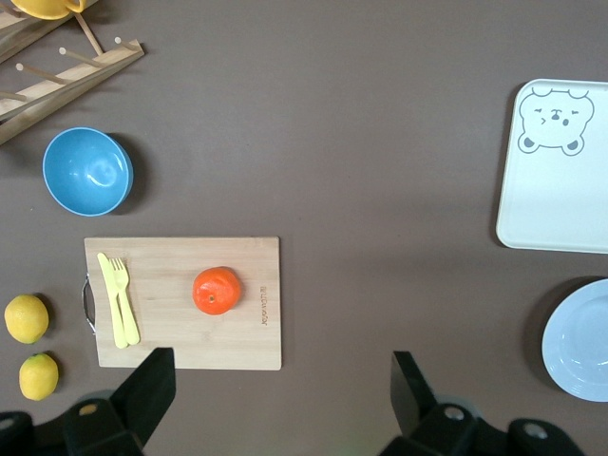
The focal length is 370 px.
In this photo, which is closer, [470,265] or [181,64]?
[181,64]

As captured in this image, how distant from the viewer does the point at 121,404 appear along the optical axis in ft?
0.379

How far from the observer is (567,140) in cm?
57.9

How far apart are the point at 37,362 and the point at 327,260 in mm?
543

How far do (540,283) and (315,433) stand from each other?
0.482 m

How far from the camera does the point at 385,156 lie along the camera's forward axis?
1.951 ft

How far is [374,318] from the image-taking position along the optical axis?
64.2cm

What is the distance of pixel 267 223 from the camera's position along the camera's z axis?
2.029 ft

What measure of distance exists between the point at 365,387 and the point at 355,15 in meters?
0.621

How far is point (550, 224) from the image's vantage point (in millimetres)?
603

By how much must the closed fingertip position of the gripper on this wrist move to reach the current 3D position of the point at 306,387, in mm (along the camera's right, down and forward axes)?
(9, 219, 503)

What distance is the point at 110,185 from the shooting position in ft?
1.970

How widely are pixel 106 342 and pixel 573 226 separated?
825 mm

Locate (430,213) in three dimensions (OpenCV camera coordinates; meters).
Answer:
(0.205, -0.031, 0.609)

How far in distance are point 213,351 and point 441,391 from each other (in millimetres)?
416

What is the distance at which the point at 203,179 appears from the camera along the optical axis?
608 millimetres

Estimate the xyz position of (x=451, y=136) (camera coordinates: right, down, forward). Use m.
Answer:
(0.232, -0.153, 0.587)

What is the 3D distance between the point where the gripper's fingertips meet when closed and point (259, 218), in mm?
466

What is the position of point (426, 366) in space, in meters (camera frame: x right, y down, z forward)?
(0.213, 0.240, 0.655)

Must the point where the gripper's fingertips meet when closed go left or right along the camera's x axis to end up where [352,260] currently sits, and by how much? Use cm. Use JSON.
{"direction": "right", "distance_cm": 8.8}

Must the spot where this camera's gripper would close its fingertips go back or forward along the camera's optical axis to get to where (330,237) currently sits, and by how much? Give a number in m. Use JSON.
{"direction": "forward", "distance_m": 0.456}

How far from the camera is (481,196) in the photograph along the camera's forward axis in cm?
60.2

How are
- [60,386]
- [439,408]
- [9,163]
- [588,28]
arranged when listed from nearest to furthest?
[439,408] < [588,28] < [9,163] < [60,386]

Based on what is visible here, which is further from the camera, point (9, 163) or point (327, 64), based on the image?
point (9, 163)

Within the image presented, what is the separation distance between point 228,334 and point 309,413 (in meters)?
0.213

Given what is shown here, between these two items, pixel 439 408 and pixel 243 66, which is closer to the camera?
pixel 439 408

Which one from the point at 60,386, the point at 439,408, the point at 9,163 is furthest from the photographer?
the point at 60,386
